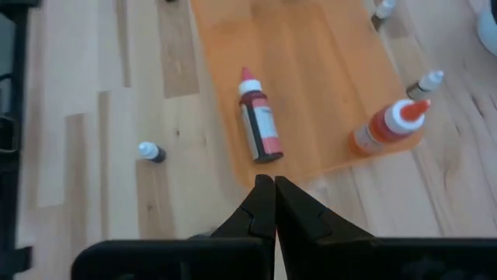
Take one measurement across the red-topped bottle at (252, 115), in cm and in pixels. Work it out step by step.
Physical size ≈ 3.5 cm
Edges: (242, 118), (271, 110)
Apparent size = √((271 − 242)² + (118 − 110)²) = 30 px
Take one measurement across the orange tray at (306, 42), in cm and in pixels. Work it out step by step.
Physical size ≈ 23.5 cm
Edges: (216, 97), (386, 54)
Apparent size = √((386 − 216)² + (97 − 54)²) = 175 px
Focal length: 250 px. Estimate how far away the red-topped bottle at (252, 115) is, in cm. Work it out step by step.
Distance from the camera = focal length × physical size ÷ apparent size = 250 × 3.5 ÷ 30 = 29.2 cm
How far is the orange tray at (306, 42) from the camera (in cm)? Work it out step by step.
Distance from the camera = focal length × physical size ÷ apparent size = 250 × 23.5 ÷ 175 = 33.6 cm
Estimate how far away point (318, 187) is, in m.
0.295
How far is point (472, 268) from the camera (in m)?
0.036
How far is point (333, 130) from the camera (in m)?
0.312
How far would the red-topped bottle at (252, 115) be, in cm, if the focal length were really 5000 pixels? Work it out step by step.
Distance from the camera = focal length × physical size ÷ apparent size = 5000 × 3.5 ÷ 30 = 583.3 cm
